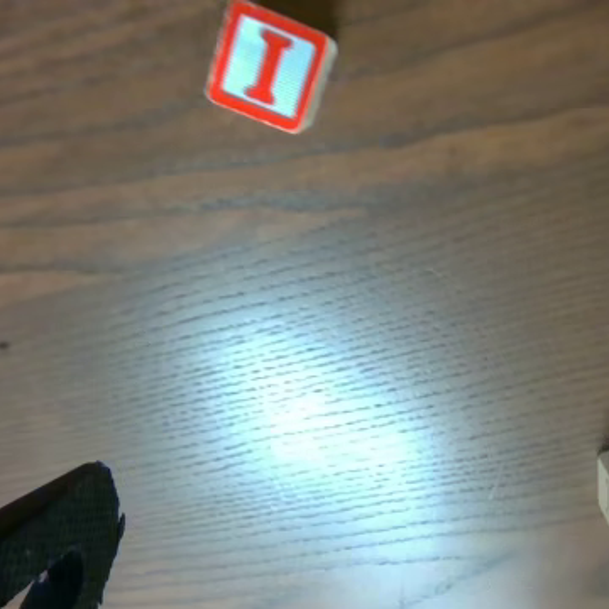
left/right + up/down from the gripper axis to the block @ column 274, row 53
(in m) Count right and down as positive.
[-0.029, -0.071]

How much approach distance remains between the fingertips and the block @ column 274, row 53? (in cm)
10.2

